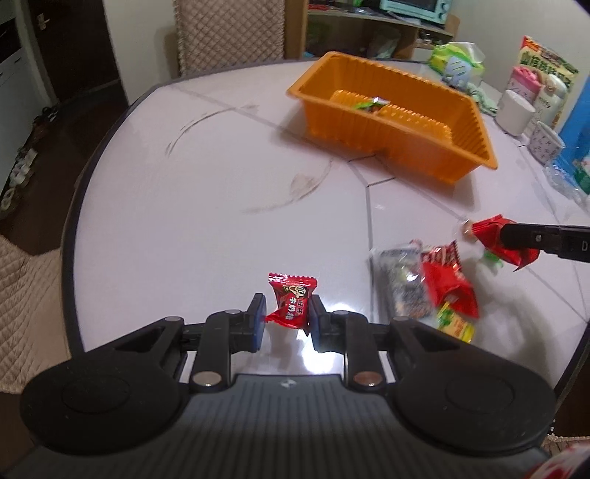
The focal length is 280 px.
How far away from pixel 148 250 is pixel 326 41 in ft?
4.777

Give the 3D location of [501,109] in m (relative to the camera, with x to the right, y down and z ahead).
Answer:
(0.477, -0.275, 0.428)

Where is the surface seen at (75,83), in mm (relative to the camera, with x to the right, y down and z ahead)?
(-2128, -1496, 1808)

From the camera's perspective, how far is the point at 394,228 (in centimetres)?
27.4

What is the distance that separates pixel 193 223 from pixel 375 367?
239mm

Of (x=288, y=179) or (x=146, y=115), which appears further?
(x=146, y=115)

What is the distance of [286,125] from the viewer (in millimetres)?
367

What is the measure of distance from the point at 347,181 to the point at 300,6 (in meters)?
0.874

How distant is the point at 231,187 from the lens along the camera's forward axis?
0.295 metres

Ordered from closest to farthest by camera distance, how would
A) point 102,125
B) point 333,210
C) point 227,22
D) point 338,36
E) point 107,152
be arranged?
1. point 333,210
2. point 107,152
3. point 227,22
4. point 338,36
5. point 102,125

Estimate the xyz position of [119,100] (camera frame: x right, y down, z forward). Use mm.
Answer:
(-1466, -1154, 1850)

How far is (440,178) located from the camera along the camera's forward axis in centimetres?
32.2

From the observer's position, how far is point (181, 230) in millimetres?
260

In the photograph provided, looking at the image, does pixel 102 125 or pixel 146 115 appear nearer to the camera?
pixel 146 115

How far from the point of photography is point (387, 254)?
23.2cm

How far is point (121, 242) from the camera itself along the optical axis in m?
0.249

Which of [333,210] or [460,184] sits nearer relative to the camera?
[333,210]

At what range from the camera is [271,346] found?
0.204 metres

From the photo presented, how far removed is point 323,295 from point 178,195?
0.617 ft

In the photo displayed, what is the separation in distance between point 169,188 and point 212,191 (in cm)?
5.3

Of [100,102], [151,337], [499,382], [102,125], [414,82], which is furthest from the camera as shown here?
[100,102]

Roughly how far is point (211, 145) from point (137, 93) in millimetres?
1159

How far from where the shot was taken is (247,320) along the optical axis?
0.347 feet
